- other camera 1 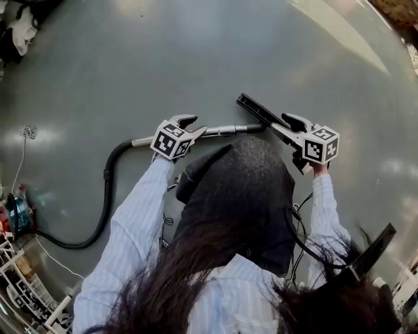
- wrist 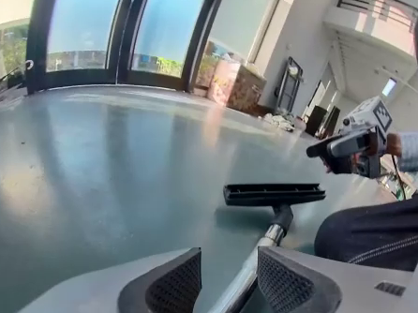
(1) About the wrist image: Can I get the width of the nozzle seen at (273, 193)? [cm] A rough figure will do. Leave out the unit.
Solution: 5
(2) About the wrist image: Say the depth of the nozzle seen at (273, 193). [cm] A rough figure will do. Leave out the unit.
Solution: 29
